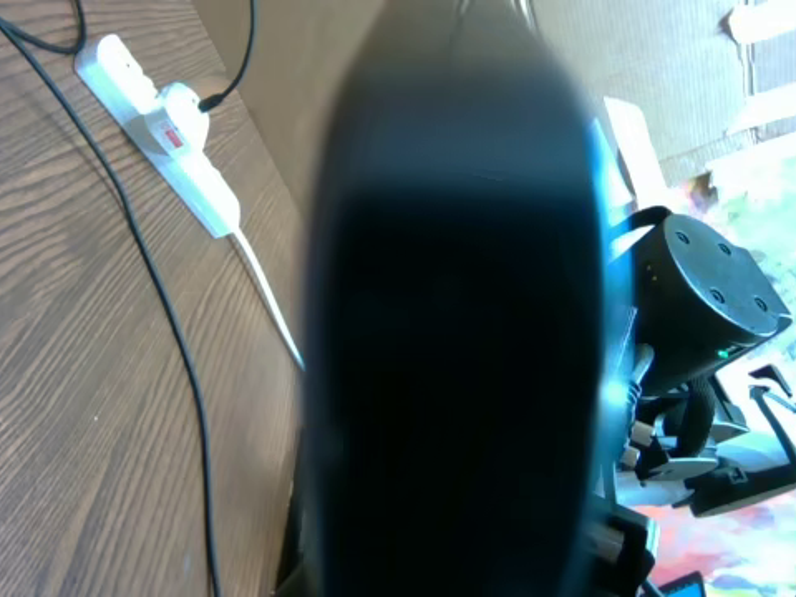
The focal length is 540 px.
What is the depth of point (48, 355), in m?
0.311
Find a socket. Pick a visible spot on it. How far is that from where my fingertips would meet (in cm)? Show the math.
Where the fingertips would meet: pixel (392, 490), depth ≈ 9.5 cm
Socket: pixel (158, 116), depth ≈ 45.8 cm
Forward = object depth - fingertip depth = 45.8 - 9.5 = 36.3 cm
Right of the fingertips ≈ -20.4 cm
Down from the fingertips ≈ -19.0 cm
Total distance = √(forward² + right² + down²) = √(36.3² + (-20.4)² + (-19.0)²) = 45.8 cm
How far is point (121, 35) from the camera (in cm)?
52.6
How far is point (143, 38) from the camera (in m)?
0.568
